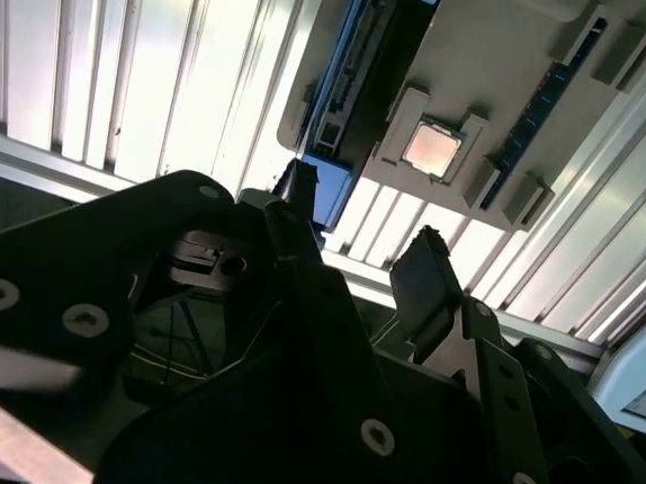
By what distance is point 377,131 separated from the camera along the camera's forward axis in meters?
0.170

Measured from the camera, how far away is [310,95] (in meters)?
0.305

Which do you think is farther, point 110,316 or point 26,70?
point 26,70

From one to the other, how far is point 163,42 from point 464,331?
0.289 m

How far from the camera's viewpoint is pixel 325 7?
0.281 meters

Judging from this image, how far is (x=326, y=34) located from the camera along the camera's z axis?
28.8 cm

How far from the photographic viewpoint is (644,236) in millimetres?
365

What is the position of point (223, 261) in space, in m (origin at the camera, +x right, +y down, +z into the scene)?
(-0.023, 0.004, 0.102)

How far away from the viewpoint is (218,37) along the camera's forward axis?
301mm

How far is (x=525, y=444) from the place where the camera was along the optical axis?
0.075 metres

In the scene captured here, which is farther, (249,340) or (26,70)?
(26,70)

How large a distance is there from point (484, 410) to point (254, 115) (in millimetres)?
287

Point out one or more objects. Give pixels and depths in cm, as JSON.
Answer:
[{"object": "disk", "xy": [365, 73], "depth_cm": 16.0}]

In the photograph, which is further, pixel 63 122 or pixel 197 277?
pixel 63 122

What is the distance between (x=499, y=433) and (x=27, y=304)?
76mm

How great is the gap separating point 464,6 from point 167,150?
0.760 feet

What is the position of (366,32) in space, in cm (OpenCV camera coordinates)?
(1.5, -7.2, 15.3)

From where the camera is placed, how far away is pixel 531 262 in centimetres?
38.3
